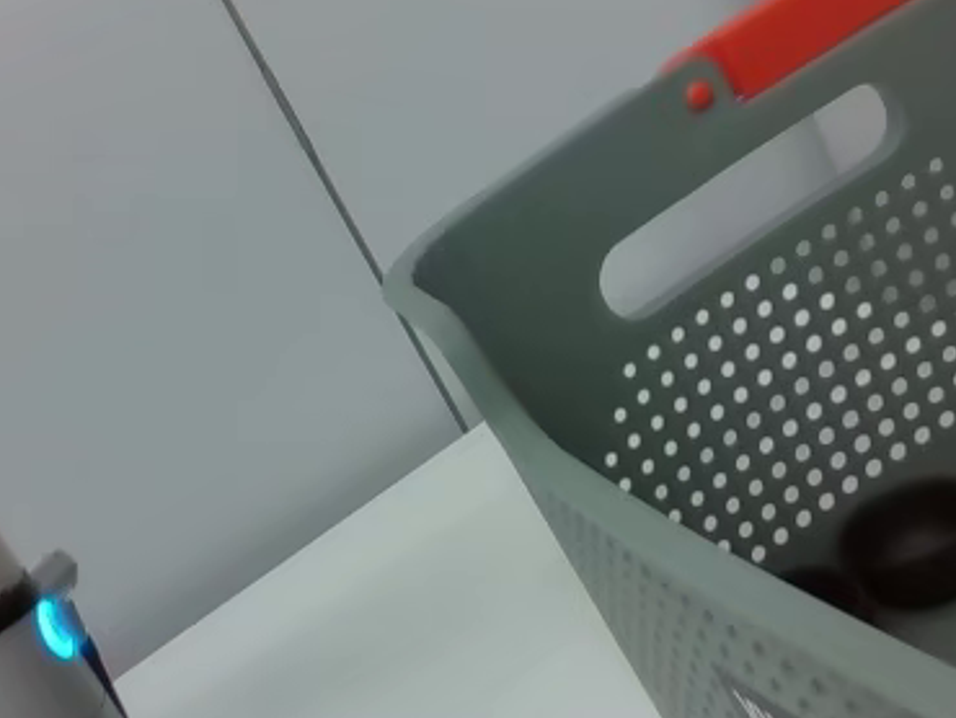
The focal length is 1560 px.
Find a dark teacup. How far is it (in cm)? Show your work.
Pixel: (923, 543)
Edges: (897, 486), (937, 606)
Size in pixels = √((937 - 897)² + (606 - 486)²) = 126 px
Actual size ≈ 4.2 cm
Distance from the camera = focal length × actual size / size in pixels = 1560 × 4.2 / 126 = 52.0 cm
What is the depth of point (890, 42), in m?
0.490
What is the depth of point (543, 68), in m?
0.767
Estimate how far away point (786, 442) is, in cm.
51.7
